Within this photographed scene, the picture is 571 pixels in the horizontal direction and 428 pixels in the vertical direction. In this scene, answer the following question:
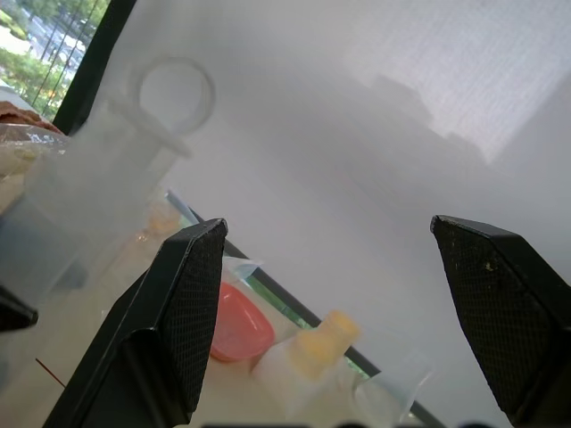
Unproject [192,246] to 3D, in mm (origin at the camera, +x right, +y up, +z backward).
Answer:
(-19, -7, -77)

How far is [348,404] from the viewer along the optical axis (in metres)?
0.485

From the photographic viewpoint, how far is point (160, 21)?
0.820 m

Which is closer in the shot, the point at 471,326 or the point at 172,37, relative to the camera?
the point at 471,326

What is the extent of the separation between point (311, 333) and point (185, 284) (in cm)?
42.2

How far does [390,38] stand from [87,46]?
0.697m

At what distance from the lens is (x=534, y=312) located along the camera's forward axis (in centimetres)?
6.2

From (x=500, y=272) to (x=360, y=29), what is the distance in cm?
72.3

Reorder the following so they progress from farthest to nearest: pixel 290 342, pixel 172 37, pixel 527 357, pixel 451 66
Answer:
1. pixel 172 37
2. pixel 451 66
3. pixel 290 342
4. pixel 527 357

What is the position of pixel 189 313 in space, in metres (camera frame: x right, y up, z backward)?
(-0.018, -0.020, -0.071)

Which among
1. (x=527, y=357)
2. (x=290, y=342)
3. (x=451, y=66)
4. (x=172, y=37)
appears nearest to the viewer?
(x=527, y=357)

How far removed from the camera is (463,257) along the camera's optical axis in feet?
0.279

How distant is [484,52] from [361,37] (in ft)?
0.718

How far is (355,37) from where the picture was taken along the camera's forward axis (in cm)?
68.7

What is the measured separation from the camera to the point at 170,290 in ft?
0.213

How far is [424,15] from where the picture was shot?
25.11 inches

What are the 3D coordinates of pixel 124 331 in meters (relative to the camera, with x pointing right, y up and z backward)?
(-0.026, -0.020, -0.058)

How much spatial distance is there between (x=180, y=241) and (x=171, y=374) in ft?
0.090

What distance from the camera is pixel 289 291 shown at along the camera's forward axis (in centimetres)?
73.4

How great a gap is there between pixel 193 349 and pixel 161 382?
0.010m

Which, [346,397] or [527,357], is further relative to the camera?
[346,397]

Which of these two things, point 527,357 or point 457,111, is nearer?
point 527,357

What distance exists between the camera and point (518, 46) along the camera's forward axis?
1.941 ft
